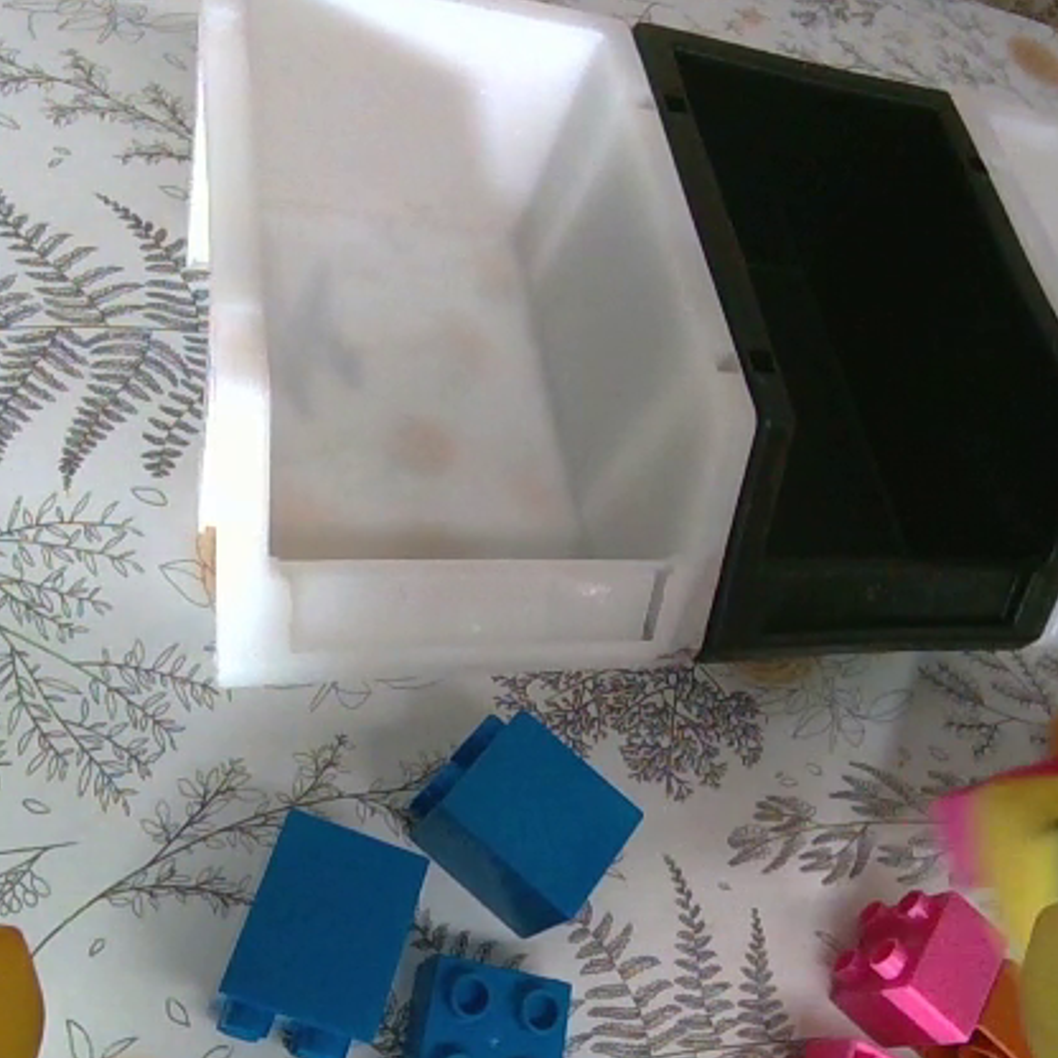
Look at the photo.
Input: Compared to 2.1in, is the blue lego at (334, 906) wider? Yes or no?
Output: No.
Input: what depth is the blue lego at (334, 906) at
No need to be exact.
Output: 0.20m.
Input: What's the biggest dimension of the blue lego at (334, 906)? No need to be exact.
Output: 0.05m.
